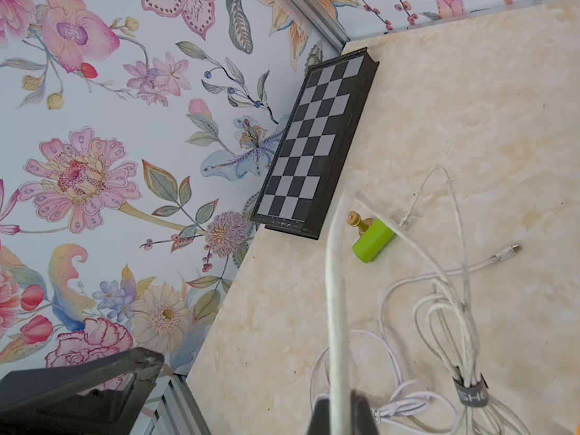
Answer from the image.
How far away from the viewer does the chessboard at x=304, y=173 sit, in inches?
The depth is 23.1 in.
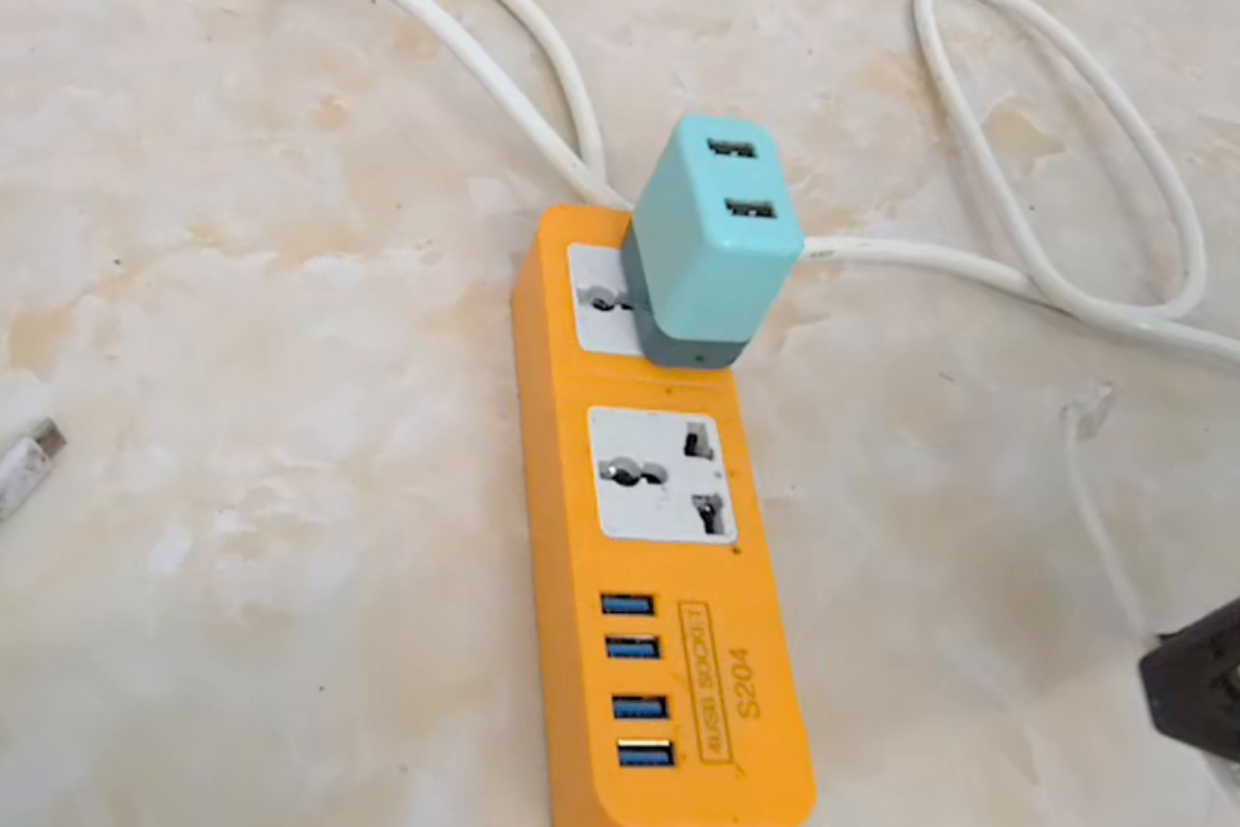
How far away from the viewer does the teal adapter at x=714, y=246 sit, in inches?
The depth is 10.0 in.
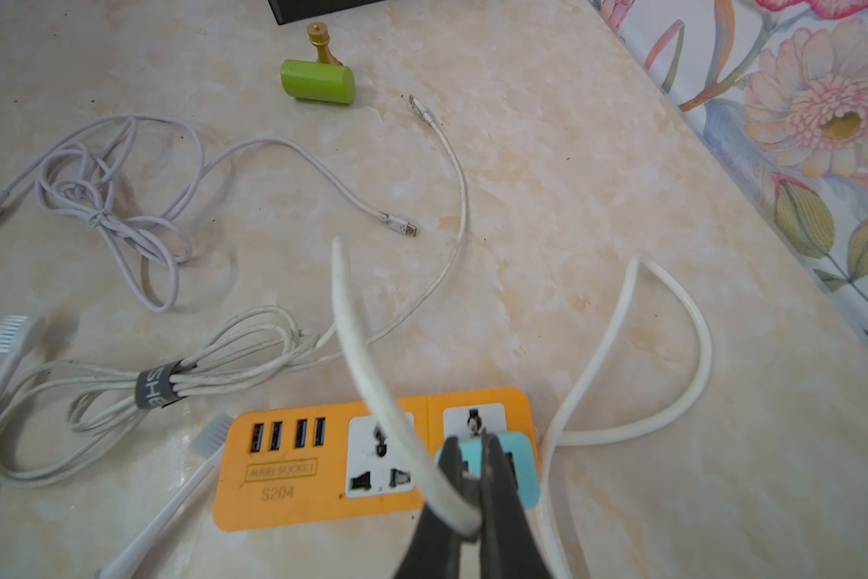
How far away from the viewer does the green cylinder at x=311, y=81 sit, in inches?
The depth is 12.0 in.
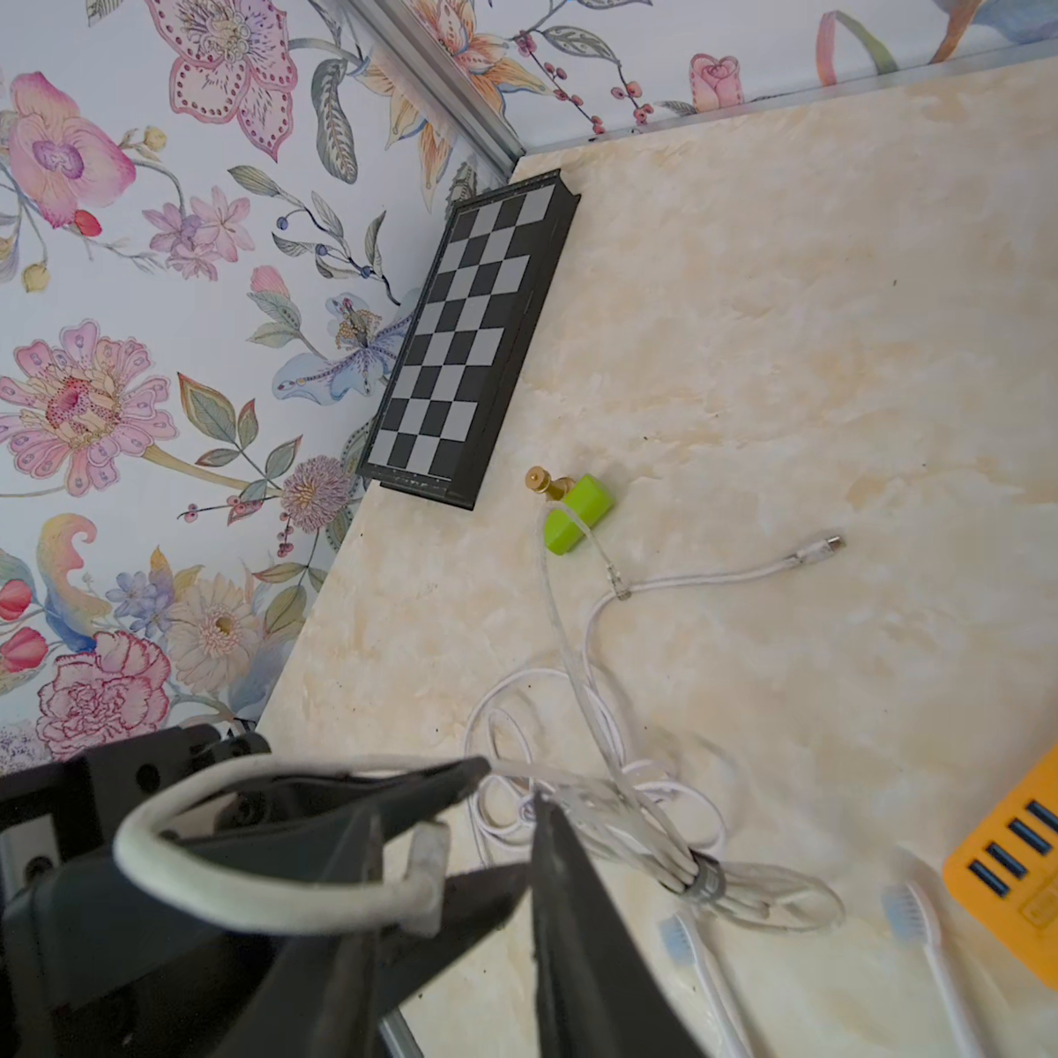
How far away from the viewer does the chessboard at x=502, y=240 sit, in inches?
The depth is 23.4 in.
